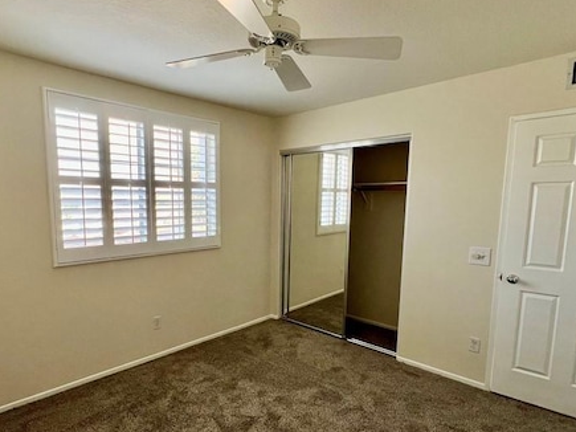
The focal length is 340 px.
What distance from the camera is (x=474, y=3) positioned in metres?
1.92

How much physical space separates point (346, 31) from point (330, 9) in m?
0.28

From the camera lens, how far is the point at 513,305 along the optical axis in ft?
9.18

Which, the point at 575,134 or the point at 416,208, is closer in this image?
the point at 575,134

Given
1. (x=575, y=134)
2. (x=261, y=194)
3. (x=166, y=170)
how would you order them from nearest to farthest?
(x=575, y=134), (x=166, y=170), (x=261, y=194)

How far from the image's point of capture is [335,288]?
17.4ft

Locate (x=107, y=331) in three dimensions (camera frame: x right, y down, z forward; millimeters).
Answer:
(-1576, 1010, 2691)

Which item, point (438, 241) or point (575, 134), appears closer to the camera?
point (575, 134)

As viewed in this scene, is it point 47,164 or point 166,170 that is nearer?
point 47,164

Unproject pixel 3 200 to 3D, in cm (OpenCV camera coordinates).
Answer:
(-197, -11, 212)

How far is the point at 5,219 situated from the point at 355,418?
2.81m

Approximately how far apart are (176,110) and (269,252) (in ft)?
6.62

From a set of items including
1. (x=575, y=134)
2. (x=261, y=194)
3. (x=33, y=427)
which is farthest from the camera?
(x=261, y=194)

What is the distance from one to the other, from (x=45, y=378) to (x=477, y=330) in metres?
3.47

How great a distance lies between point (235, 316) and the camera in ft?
12.7

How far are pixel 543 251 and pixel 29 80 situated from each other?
12.7 feet

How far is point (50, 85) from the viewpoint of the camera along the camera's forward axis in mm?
2371

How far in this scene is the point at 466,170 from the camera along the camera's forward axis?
3.00 metres

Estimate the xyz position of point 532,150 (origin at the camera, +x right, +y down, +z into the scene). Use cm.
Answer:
(172, -45, 273)

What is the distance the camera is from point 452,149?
306 centimetres

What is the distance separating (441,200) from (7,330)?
11.7 ft

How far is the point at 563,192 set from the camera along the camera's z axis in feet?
8.64

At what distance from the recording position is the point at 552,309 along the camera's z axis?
8.72 feet
